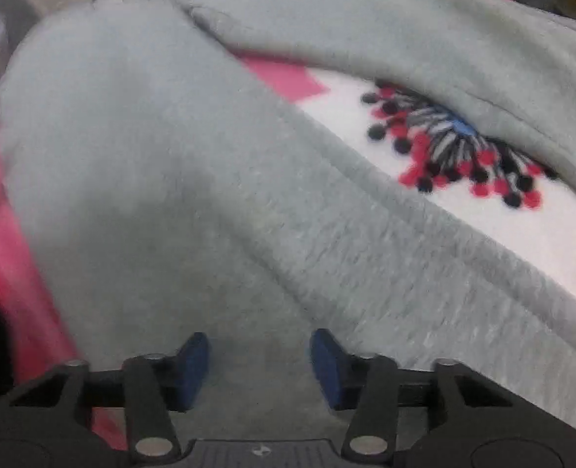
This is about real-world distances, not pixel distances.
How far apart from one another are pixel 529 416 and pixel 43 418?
0.316ft

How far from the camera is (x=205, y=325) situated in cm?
14.2

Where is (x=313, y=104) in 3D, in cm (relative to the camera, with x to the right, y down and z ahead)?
(1.8, -8.6, 23.4)

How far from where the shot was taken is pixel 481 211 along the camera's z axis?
6.94 inches

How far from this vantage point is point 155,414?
0.062 metres

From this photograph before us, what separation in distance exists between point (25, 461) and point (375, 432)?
0.202ft

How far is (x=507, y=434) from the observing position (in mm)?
52

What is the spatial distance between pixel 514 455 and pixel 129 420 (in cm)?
7.1

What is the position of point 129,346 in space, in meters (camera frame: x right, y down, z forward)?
(-0.068, 0.049, 0.142)

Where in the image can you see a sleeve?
(436, 38)

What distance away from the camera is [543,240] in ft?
0.526

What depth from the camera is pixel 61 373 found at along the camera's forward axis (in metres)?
0.073

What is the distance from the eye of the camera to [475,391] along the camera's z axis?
0.075 meters

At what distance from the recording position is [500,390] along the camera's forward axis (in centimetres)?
7.0
